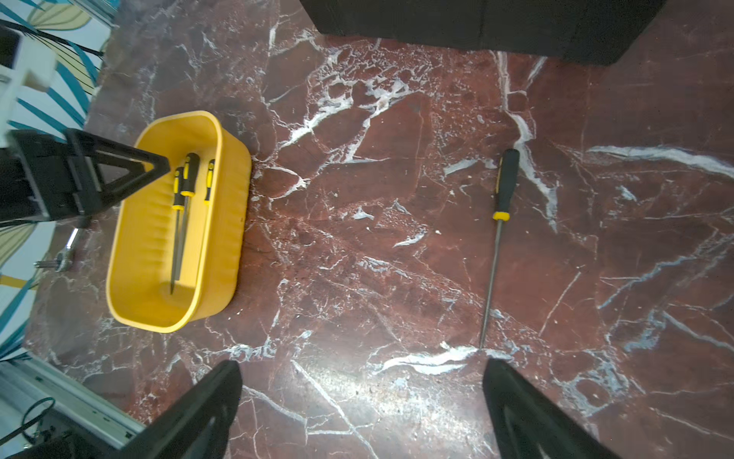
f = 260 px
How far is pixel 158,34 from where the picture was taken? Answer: approximately 49.7 centimetres
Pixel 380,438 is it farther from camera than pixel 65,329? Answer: no
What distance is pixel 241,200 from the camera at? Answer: approximately 33.6 centimetres
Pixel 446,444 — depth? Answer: approximately 23.1 centimetres
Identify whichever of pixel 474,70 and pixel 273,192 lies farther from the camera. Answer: pixel 273,192
